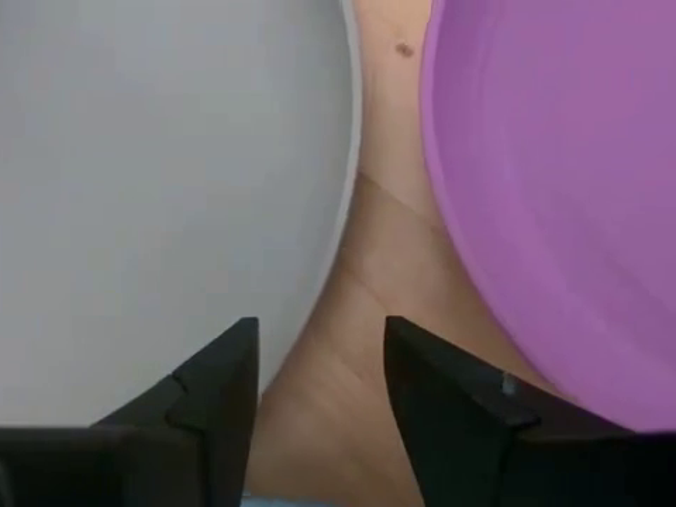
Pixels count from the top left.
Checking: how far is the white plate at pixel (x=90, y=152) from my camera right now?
16.2 centimetres
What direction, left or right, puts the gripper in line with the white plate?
Left
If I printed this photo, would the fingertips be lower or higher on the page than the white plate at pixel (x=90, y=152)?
Lower
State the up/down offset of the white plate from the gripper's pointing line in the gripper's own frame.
Up by 3.4 centimetres
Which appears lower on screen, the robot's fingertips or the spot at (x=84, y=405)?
The spot at (x=84, y=405)
